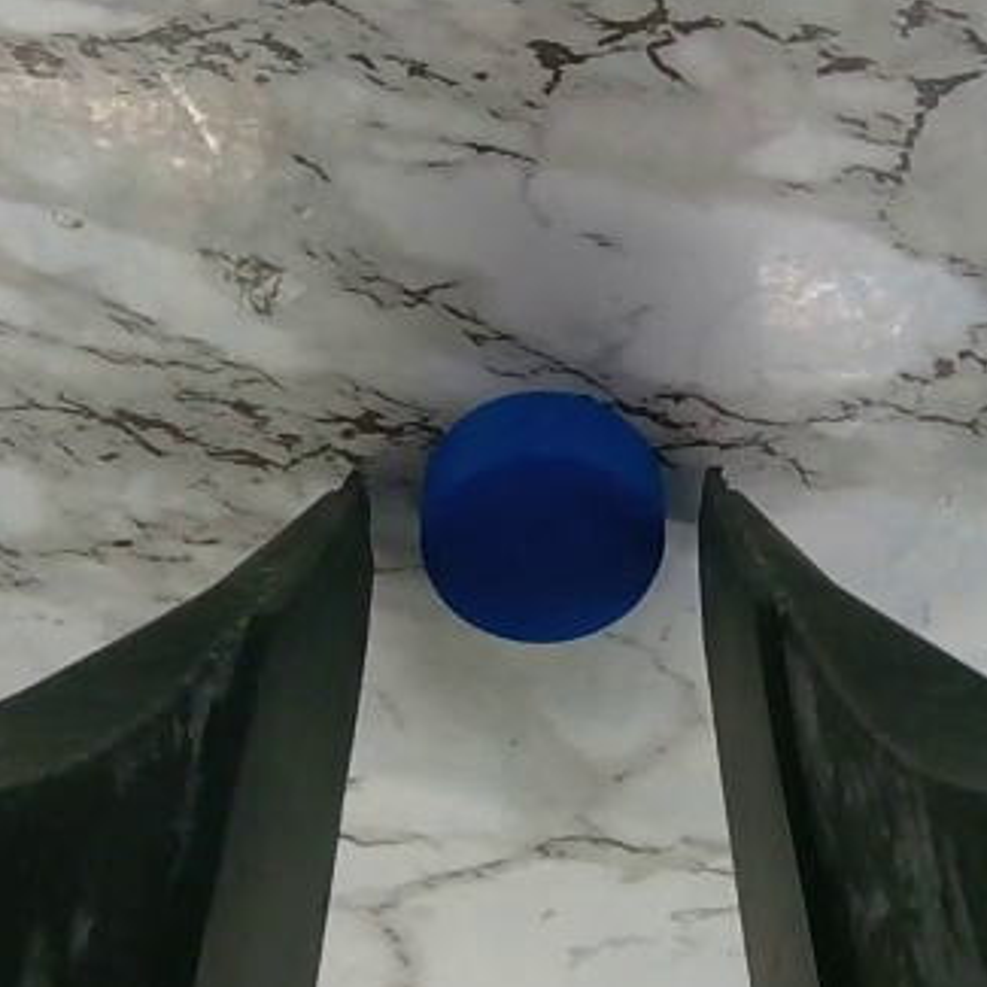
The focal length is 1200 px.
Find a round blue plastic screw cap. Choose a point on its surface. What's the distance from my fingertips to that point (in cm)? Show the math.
Where the fingertips would meet: pixel (533, 513), depth ≈ 14.9 cm
Round blue plastic screw cap: pixel (545, 523), depth ≈ 14.0 cm
Ahead = object depth - fingertip depth = 14.0 - 14.9 = -0.9 cm
Right of the fingertips ≈ 0.2 cm
Down from the fingertips ≈ 0.0 cm
Total distance = √(ahead² + right² + down²) = √((-0.9)² + 0.2² + 0.0²) = 0.9 cm
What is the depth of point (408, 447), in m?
0.149
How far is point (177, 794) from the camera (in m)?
0.077
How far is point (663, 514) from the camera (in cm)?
14.3
